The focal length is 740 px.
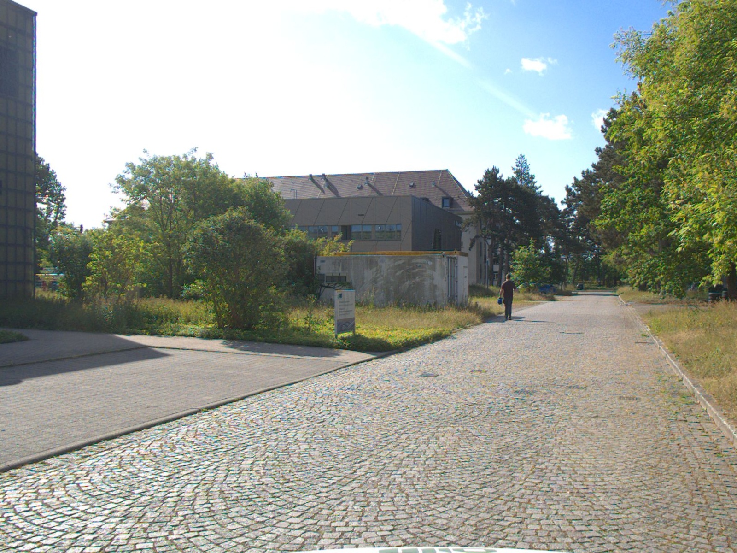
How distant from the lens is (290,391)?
1039cm

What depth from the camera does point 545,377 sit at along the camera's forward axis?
471 inches

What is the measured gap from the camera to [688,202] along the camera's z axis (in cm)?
666

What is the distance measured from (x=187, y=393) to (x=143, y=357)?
4044 mm

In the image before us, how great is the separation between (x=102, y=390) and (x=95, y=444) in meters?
3.20

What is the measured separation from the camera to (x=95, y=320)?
62.9 ft

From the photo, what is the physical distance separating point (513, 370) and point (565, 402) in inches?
136

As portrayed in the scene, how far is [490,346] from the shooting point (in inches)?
705

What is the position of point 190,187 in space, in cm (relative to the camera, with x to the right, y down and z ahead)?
(-799, -379, 3366)

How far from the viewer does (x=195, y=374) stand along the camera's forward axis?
11699 millimetres

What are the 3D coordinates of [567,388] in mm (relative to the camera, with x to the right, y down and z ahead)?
(2868, 1535, 10644)

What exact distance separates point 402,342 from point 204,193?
18483 millimetres

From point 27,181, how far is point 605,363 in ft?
69.0

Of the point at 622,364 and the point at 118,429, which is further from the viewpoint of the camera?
the point at 622,364

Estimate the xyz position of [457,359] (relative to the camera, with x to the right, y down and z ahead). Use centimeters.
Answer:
(177, 159, 1485)

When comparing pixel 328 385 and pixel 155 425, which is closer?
pixel 155 425

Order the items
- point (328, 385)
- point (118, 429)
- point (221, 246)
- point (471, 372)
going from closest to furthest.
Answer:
1. point (118, 429)
2. point (328, 385)
3. point (471, 372)
4. point (221, 246)

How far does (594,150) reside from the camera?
192 ft

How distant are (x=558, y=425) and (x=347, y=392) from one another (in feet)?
10.5

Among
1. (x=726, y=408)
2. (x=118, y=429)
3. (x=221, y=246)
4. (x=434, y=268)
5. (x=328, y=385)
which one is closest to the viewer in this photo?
(x=118, y=429)

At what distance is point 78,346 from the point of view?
1473cm

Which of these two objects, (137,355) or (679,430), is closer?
(679,430)

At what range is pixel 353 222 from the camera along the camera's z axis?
262 ft
